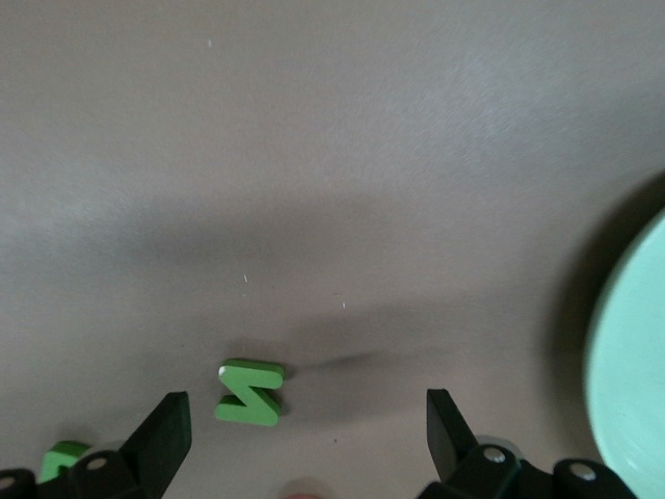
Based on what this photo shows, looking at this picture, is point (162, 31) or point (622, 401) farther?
point (622, 401)

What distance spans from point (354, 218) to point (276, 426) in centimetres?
11.4

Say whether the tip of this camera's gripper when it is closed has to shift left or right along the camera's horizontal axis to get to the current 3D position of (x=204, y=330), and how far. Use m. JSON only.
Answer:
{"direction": "left", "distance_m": 0.053}

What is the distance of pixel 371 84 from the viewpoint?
0.581 ft

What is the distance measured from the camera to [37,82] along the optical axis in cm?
17.8

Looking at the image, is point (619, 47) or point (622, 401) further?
point (622, 401)

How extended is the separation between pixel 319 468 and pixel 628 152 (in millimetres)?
214

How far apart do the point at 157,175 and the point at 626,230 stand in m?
0.219

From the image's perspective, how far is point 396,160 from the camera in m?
0.183

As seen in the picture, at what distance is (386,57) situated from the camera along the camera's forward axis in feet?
0.575

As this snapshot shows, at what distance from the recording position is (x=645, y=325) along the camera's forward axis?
192mm

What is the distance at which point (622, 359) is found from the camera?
0.194 metres

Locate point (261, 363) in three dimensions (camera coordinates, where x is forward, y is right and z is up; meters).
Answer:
(0.199, -0.036, -0.056)

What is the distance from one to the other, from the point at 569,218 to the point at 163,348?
0.205 m

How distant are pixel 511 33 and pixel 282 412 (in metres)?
0.207

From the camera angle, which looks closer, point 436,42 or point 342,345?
point 436,42

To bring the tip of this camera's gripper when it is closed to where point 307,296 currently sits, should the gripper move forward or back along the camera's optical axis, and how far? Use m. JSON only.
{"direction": "forward", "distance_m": 0.030}

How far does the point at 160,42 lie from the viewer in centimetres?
17.5

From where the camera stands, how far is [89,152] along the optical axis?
18.3cm

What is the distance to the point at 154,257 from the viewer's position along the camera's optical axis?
19.1 cm

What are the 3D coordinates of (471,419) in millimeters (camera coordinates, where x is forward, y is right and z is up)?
(204, 69, -86)

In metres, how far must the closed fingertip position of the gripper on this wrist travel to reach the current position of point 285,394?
0.043

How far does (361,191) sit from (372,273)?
0.039 m

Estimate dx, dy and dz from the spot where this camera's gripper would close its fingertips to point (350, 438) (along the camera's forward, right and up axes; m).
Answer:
(0.043, 0.019, -0.037)

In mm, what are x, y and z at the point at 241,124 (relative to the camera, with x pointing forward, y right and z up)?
(180, -42, 57)
